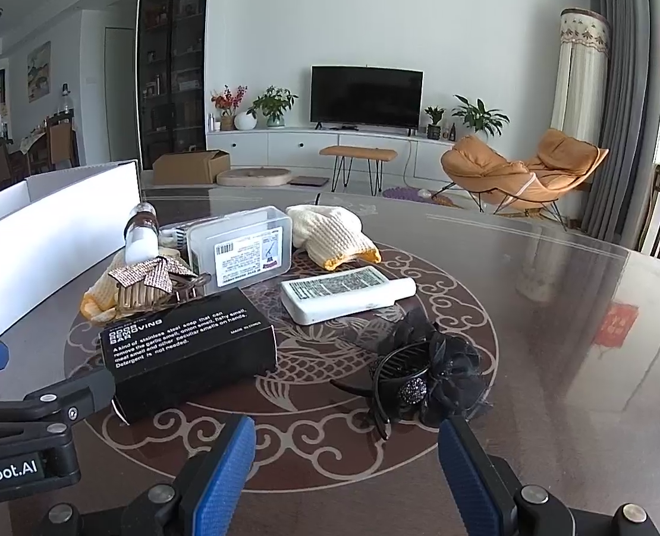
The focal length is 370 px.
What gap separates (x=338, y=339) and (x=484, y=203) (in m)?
1.839

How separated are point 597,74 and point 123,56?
483.0 cm

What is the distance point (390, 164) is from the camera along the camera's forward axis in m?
2.751

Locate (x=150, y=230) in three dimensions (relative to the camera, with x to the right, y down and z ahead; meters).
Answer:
(-0.148, -0.036, 0.277)

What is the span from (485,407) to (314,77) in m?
3.070

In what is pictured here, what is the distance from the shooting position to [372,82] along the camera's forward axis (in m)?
2.668

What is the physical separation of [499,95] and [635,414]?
294.9 centimetres

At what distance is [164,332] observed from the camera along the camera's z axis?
7.98 inches

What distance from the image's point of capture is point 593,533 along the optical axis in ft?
0.163

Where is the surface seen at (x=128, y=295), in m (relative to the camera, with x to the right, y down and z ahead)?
(-0.146, 0.015, 0.236)

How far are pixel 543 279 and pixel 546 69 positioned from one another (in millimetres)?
2925

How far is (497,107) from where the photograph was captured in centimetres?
250.5

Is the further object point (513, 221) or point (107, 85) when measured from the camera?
point (107, 85)

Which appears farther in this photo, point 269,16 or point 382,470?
point 269,16

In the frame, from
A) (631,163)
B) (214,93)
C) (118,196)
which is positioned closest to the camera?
(118,196)

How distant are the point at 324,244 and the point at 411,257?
10.4 centimetres

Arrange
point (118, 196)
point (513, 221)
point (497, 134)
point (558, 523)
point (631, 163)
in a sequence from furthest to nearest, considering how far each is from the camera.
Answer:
point (497, 134) → point (631, 163) → point (513, 221) → point (118, 196) → point (558, 523)

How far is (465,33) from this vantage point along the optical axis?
7.667 ft

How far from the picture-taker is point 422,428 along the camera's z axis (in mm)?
185

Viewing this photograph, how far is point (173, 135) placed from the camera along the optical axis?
3163 millimetres

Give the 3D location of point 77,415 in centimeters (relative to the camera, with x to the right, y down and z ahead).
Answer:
(-10.2, 5.3, 11.1)

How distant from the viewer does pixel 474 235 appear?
468 mm

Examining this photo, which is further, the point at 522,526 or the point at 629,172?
the point at 629,172
